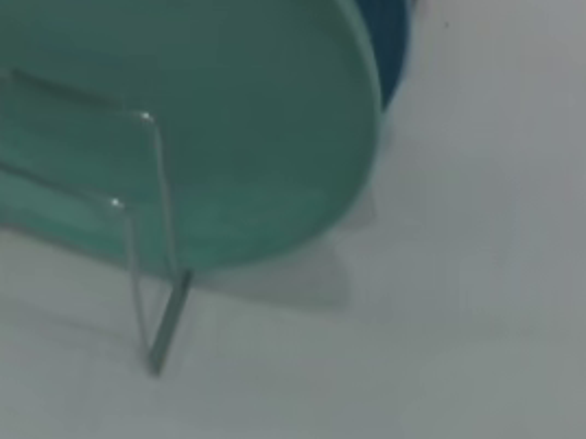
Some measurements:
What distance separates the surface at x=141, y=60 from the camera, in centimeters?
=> About 42 cm.
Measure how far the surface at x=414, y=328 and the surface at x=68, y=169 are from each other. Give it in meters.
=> They're about 0.14 m apart.
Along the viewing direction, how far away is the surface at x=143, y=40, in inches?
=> 16 in from the camera.
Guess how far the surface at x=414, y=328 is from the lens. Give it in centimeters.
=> Approximately 51 cm.
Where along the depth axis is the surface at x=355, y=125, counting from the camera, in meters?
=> I'd estimate 0.42 m.
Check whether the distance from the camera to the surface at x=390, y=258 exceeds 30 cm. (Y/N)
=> Y
